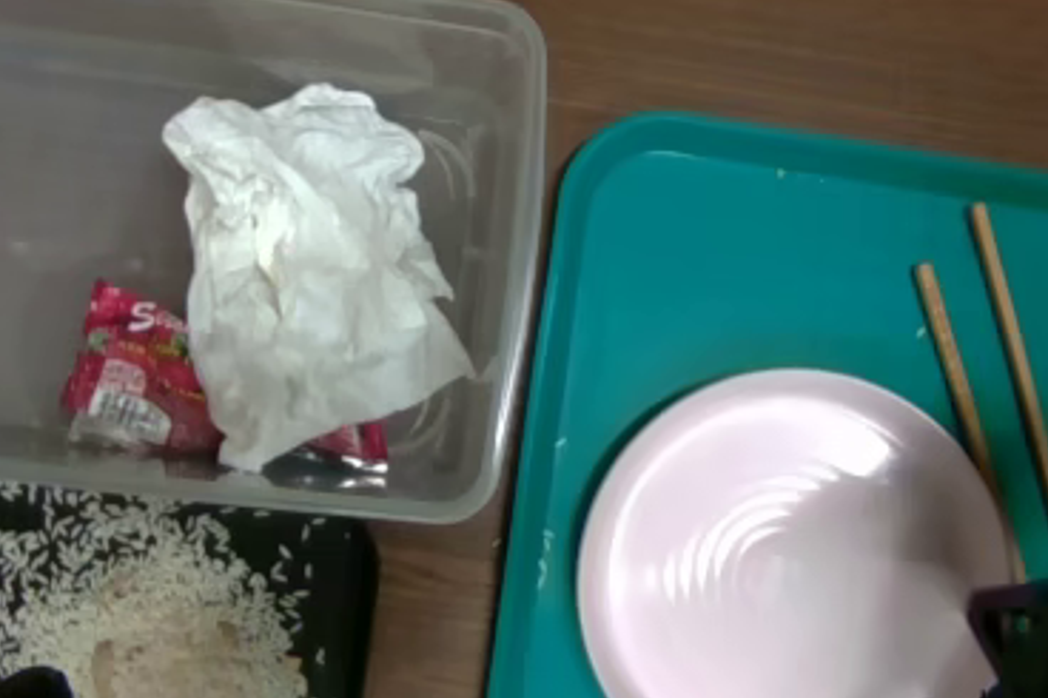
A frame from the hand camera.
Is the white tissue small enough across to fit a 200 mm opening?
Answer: yes
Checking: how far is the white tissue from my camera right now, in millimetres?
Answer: The distance from the camera to the white tissue is 375 mm.
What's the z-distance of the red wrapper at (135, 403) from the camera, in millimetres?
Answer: The camera is separated from the red wrapper at (135, 403) by 376 mm.
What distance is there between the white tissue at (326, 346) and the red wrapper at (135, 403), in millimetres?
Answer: Measured point to point, the white tissue at (326, 346) and the red wrapper at (135, 403) are 82 mm apart.
